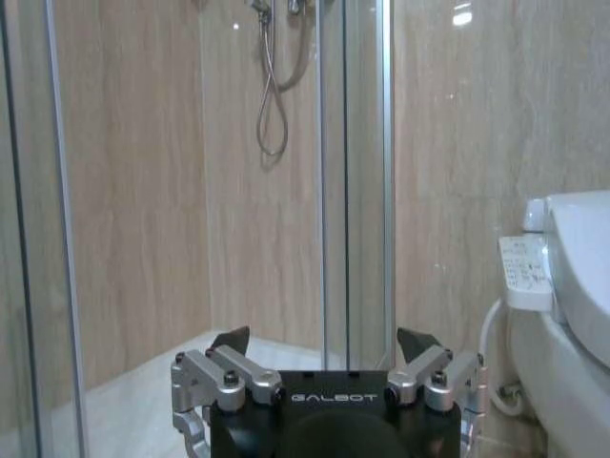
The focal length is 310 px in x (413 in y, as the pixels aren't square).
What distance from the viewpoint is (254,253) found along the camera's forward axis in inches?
50.06

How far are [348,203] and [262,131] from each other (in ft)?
2.078

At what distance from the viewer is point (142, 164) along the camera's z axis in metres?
1.130

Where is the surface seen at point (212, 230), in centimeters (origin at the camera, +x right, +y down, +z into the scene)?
(-41.8, -1.4, 136.5)

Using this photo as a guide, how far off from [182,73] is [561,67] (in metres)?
1.277

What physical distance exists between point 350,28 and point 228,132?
0.755m

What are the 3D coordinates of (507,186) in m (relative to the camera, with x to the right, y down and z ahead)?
(0.563, -0.102, 0.871)

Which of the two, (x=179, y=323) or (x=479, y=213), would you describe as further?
(x=179, y=323)

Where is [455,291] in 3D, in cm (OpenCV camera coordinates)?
(45.0, 12.9, 94.5)

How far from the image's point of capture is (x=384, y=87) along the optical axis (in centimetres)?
100.7

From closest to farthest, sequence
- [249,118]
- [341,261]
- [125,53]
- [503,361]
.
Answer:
[341,261] → [503,361] → [125,53] → [249,118]

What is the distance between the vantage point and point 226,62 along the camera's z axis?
1.300 metres

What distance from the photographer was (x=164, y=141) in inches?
47.61

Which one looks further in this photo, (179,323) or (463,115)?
(179,323)

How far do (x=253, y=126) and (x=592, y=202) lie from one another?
104.6 cm

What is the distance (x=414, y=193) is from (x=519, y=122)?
311mm

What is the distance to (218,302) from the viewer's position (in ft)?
4.493

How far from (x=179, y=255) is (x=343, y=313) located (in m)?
0.820

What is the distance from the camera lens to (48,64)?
0.560m

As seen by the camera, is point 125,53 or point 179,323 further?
point 179,323

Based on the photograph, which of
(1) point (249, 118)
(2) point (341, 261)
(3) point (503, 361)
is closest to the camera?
(2) point (341, 261)

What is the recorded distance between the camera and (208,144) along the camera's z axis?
1.357 metres

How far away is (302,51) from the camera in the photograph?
114.4cm
